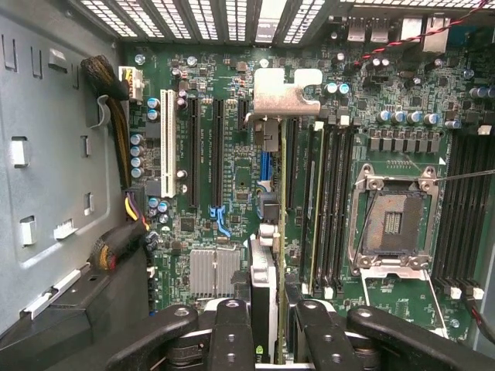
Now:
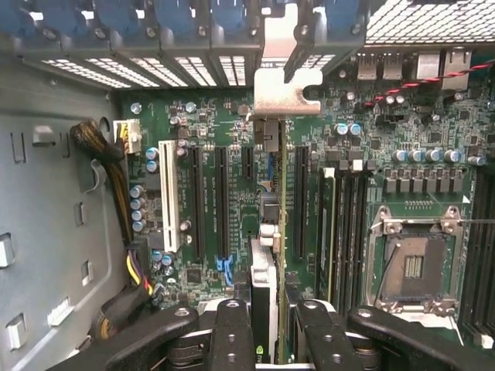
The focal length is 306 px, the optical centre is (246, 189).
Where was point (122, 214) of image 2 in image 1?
[122, 159]
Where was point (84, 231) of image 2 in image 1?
[88, 164]
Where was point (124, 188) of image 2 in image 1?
[125, 134]
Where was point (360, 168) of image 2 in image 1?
[347, 124]
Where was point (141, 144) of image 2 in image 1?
[143, 94]
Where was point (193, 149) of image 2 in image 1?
[193, 100]
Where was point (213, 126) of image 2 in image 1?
[212, 80]
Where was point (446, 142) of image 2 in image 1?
[426, 106]
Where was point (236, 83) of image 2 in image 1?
[236, 38]
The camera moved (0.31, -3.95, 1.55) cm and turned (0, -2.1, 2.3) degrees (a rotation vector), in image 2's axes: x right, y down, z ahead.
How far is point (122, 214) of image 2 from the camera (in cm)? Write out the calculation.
In image 1: (122, 159)
Lens distortion: small
Corrected for the turn = (122, 159) rotated by (0, 2.1, -2.3) degrees = (134, 164)
Shift in y = 164 - 214 = -50 px
Pixels from centre = 164 - 189 = -25 px
Depth = (focal length · move down - pixels from centre · move ahead) / shift = (306 · (-3.95) - (-25) · 1.55) / (-50) = (-1208.7 - (-38.75)) / (-50) = -1169.95 / (-50) = 23.4 cm
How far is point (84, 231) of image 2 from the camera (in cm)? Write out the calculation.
In image 1: (88, 164)
Lens distortion: small
Corrected for the turn = (88, 164) rotated by (0, 2.1, -2.3) degrees = (101, 170)
Shift in y = 170 - 231 = -61 px
Pixels from centre = 170 - 189 = -19 px
Depth = (focal length · move down - pixels from centre · move ahead) / shift = (306 · (-3.95) - (-19) · 1.55) / (-61) = (-1208.7 - (-29.45)) / (-61) = -1179.25 / (-61) = 19.3 cm
